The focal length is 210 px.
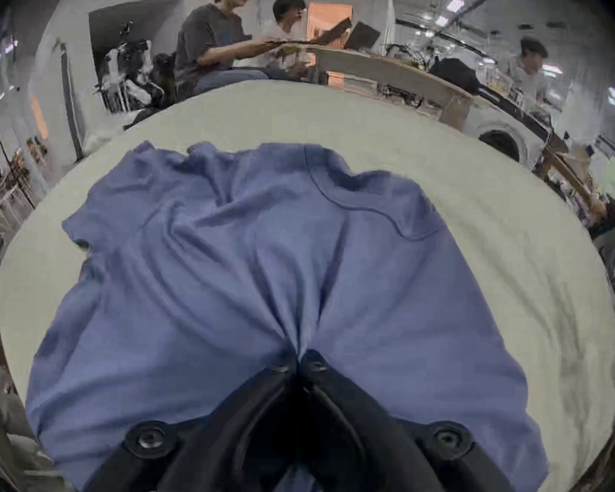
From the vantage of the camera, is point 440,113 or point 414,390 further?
point 440,113

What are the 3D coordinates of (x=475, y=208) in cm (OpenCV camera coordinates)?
(21.9, -5.3, 22.0)

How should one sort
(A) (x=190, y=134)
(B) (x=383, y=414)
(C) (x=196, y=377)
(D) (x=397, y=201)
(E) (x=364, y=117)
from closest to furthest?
(B) (x=383, y=414), (C) (x=196, y=377), (D) (x=397, y=201), (A) (x=190, y=134), (E) (x=364, y=117)

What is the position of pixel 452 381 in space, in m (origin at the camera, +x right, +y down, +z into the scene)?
(0.110, 0.098, 0.112)

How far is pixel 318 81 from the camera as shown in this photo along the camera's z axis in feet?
3.424

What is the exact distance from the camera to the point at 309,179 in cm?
22.4

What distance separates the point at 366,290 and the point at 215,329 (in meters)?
0.113

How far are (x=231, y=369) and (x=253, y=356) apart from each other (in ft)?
0.054

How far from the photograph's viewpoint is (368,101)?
1.914 feet

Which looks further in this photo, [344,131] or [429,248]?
[344,131]

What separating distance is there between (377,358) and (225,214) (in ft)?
0.554

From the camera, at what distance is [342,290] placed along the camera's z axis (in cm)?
15.2

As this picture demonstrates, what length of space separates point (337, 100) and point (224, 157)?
461mm

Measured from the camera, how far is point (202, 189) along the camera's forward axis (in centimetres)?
20.4

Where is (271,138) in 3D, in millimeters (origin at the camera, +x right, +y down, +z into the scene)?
(-48, -150, 267)

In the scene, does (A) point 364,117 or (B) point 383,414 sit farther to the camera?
(A) point 364,117

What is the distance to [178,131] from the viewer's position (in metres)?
0.295

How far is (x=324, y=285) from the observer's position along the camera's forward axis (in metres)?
0.155

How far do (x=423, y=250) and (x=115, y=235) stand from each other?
0.306 metres

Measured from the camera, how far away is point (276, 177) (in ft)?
0.717

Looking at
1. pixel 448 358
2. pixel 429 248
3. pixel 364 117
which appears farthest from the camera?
pixel 364 117

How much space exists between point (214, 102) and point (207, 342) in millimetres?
549

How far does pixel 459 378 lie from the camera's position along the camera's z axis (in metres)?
0.113
